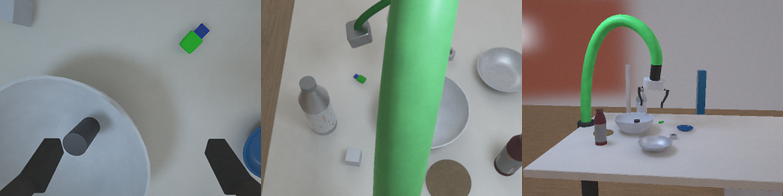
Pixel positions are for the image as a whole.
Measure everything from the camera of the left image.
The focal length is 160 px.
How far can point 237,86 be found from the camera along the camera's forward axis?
7.57 inches

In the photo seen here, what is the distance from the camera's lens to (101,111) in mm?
214

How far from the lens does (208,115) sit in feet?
0.674

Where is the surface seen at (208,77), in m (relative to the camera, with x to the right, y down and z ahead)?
(0.092, -0.024, 0.194)

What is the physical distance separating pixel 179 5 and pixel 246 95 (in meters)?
0.130

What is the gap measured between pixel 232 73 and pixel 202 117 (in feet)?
0.202

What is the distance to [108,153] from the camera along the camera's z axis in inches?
9.12

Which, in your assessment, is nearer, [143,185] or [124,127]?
[143,185]

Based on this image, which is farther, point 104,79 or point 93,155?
point 93,155

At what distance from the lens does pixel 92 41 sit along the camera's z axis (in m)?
0.200

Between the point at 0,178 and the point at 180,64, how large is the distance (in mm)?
256

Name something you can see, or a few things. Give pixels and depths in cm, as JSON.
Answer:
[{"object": "plug", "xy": [193, 38], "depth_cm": 17.6}, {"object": "block", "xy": [16, 11], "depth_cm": 17.8}, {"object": "cylinder", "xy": [81, 136], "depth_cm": 17.6}, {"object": "bowl", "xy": [55, 117], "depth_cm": 22.6}]

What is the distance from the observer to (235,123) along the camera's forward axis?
0.669 ft

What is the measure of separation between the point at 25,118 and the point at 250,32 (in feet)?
0.929

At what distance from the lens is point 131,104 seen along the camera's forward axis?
214mm

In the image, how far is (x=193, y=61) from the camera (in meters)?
0.191

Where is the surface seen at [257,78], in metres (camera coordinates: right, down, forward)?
(0.146, -0.022, 0.188)
